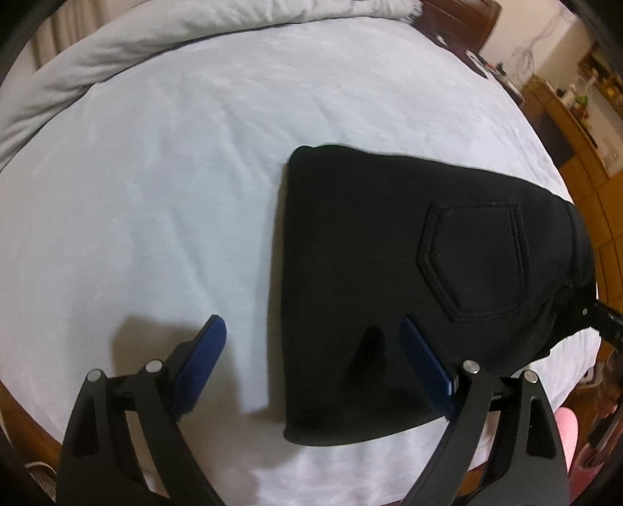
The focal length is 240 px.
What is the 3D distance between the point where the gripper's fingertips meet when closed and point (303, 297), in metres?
0.019

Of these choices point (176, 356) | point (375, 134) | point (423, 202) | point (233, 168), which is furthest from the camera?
point (375, 134)

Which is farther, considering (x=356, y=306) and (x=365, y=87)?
(x=365, y=87)

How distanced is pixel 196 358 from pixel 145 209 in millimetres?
160

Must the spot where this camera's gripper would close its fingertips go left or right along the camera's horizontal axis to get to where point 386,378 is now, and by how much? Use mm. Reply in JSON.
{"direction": "right", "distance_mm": 43}

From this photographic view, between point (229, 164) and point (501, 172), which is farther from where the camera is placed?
point (501, 172)

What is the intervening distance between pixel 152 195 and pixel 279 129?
155mm

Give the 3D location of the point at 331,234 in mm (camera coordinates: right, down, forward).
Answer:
(12, -15, 158)

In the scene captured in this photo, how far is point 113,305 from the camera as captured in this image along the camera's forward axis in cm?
14.2

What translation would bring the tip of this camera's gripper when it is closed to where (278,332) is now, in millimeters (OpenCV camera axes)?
(-25, 20, 39)

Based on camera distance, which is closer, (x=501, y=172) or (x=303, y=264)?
(x=303, y=264)

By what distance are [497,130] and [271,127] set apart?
23.98 inches

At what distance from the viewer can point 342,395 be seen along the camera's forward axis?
0.390ft

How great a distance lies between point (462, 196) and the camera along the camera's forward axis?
17.4cm

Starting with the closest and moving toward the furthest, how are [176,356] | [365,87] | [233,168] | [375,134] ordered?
[176,356] < [233,168] < [375,134] < [365,87]

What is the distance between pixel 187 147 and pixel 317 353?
0.231 metres

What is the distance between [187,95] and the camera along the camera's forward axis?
0.774 ft

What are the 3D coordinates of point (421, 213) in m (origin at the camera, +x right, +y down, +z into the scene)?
(0.083, -0.033, 0.166)

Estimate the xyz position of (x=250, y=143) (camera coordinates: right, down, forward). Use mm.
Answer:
(-65, -120, 228)

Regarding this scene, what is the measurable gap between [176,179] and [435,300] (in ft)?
0.790

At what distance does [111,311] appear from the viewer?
0.460 ft

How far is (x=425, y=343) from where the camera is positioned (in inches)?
3.62

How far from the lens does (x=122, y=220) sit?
0.164 m

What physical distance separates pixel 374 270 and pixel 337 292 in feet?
0.093

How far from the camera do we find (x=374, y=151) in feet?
0.880

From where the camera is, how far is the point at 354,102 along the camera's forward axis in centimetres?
30.6

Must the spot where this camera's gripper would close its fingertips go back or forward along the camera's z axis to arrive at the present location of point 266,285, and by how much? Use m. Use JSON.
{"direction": "forward", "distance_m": 0.050}
